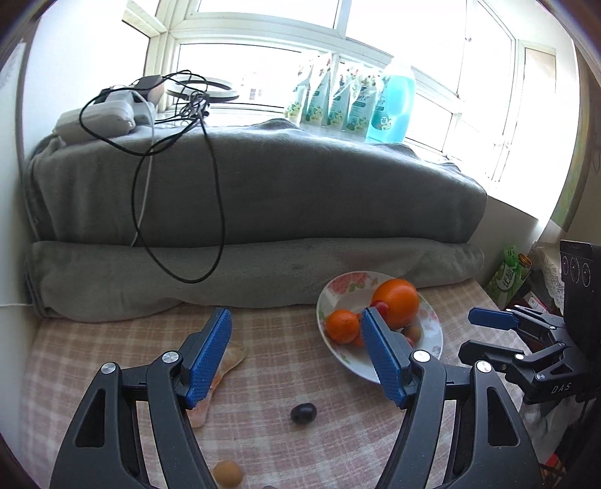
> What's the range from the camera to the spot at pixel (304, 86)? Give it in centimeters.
51.0
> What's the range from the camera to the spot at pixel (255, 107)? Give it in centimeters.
79.7
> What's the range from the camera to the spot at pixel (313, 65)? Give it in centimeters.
47.7
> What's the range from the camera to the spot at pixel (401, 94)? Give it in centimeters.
49.1
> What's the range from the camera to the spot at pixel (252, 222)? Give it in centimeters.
27.3
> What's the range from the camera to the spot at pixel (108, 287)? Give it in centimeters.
21.1
